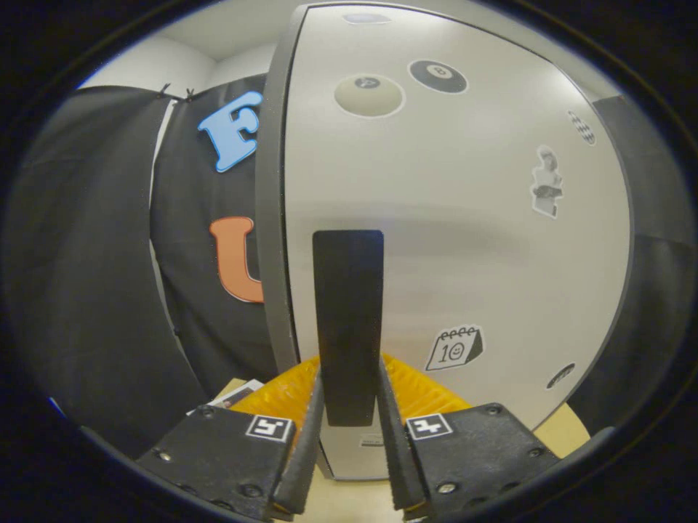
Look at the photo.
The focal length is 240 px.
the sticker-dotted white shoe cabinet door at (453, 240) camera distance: 13.0 centimeters
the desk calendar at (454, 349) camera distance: 14.5 centimeters
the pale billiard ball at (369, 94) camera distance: 11.3 centimeters
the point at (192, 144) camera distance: 68.7 centimeters
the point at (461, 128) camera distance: 11.4 centimeters
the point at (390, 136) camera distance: 12.0 centimeters
